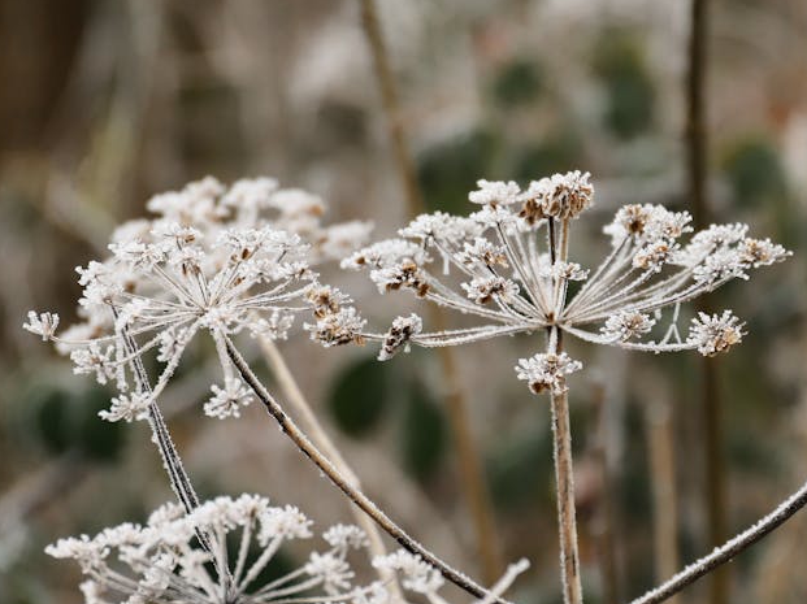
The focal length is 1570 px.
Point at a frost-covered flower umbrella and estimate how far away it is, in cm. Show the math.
Location: (550, 285)
Endpoints: (312, 326), (784, 256)
Size in the image = sqrt((784 - 312)**2 + (326 - 256)**2) = 477 px
Actual size ~ 8.4 cm
Distance = focal length * actual size / size in the image = 1570 * 8.4 / 477 = 27.6 cm
